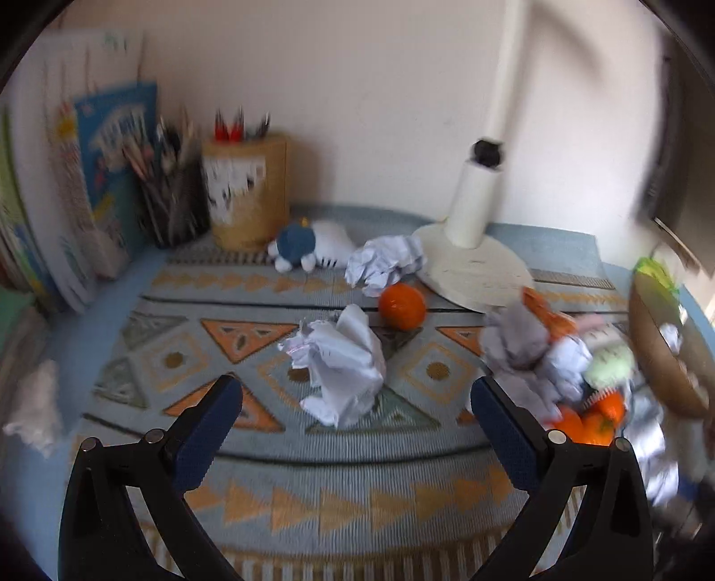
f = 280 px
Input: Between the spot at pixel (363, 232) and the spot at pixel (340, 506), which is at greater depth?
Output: spot at pixel (363, 232)
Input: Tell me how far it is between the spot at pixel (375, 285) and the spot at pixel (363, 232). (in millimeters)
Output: 117
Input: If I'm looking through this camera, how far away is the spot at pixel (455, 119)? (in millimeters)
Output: 268
